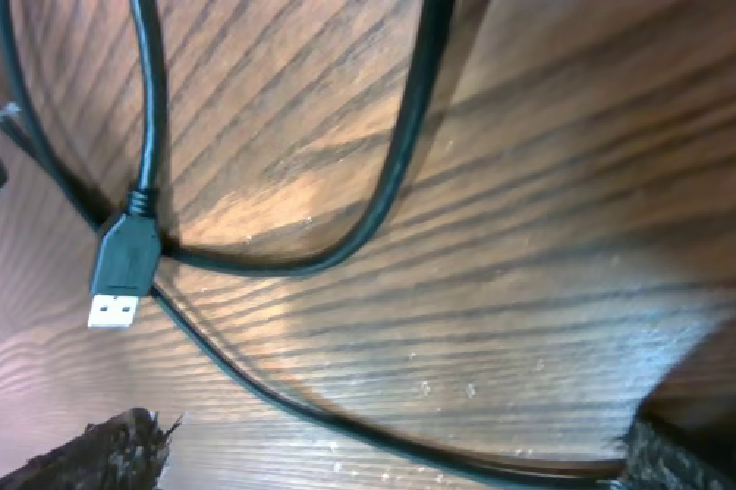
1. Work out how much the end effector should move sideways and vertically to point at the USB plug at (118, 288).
8.5 cm to the left / 0.5 cm up
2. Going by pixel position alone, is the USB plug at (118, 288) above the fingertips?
Yes
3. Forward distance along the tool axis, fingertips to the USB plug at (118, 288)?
About 5.3 cm
